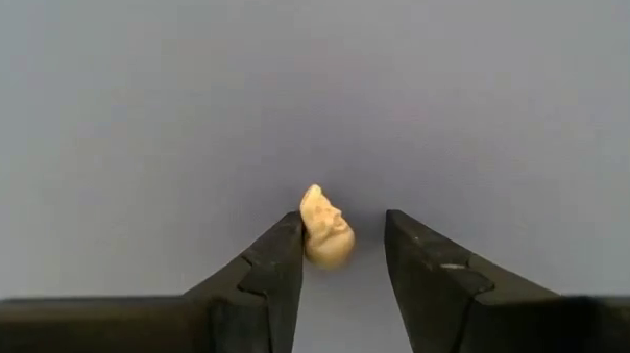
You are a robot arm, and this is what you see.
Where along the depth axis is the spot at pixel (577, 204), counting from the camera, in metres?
0.107 m
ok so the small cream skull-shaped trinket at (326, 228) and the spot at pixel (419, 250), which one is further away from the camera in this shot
the small cream skull-shaped trinket at (326, 228)
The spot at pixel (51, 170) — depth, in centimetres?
10.7 cm
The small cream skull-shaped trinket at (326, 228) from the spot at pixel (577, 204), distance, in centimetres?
7.9 cm
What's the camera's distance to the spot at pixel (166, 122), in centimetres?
10.4 cm
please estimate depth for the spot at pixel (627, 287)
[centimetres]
11.1 cm
